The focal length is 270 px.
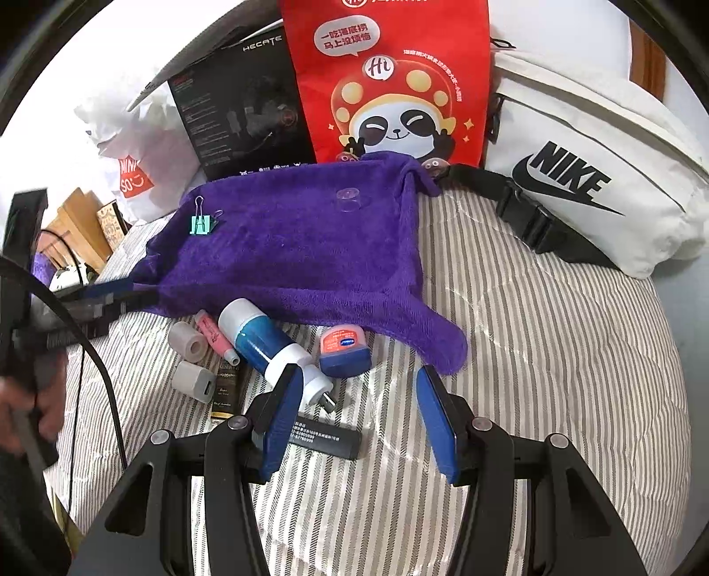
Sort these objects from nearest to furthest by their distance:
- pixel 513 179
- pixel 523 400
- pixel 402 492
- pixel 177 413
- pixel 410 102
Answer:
1. pixel 402 492
2. pixel 523 400
3. pixel 177 413
4. pixel 410 102
5. pixel 513 179

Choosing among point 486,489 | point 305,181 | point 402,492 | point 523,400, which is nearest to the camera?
point 486,489

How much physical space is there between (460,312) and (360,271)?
9.6 cm

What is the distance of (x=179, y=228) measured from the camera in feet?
1.047

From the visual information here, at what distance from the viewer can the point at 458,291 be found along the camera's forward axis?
22.7 centimetres

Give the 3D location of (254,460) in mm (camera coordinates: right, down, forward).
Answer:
(-28, 42, 59)

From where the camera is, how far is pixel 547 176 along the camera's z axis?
230 millimetres

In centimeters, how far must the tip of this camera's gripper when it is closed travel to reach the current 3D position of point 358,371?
6.2

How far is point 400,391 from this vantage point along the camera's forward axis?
0.601ft

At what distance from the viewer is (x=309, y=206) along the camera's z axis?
1.041ft

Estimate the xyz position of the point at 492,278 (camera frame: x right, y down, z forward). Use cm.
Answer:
(12.2, -2.1, 23.0)

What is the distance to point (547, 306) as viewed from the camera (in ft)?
0.669

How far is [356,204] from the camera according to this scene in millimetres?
305

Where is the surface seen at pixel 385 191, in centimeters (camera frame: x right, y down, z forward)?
(3.0, -13.2, 30.8)

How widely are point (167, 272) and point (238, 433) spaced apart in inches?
12.73

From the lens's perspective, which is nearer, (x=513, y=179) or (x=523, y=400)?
(x=523, y=400)

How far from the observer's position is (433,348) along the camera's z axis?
0.183m

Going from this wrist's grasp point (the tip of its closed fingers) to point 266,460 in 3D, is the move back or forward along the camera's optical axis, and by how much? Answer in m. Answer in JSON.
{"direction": "back", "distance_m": 0.067}

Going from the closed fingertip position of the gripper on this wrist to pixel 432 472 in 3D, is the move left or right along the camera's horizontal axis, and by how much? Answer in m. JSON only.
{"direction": "right", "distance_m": 0.046}

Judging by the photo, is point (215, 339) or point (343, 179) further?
point (343, 179)

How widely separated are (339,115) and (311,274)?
207 millimetres

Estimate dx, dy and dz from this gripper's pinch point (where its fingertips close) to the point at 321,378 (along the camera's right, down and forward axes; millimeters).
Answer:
(-27, 15, 47)

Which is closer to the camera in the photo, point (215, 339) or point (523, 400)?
point (523, 400)

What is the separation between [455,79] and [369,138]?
0.134 m

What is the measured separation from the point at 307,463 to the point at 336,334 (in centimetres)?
9.5

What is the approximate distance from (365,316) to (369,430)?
81 millimetres

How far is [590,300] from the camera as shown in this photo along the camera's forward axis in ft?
0.654
